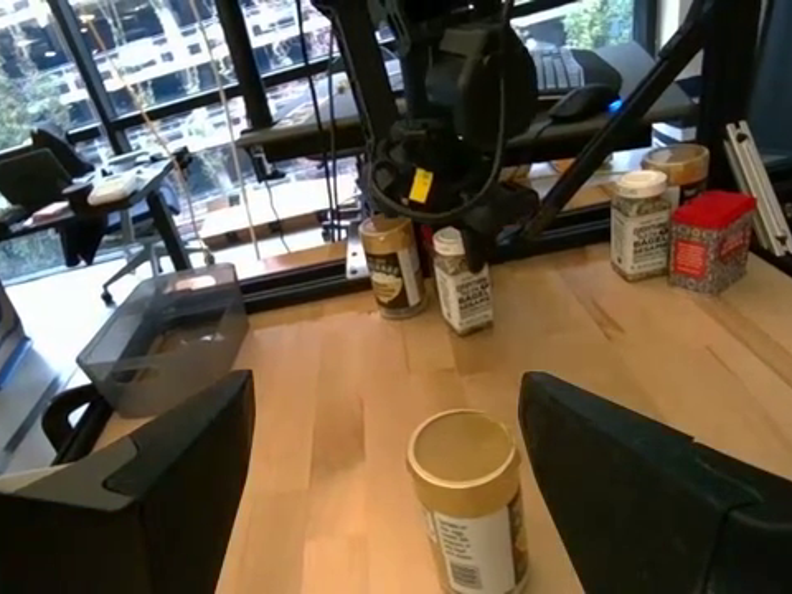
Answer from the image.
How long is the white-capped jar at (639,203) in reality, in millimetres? 109 millimetres
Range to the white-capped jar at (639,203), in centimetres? 52.4 centimetres
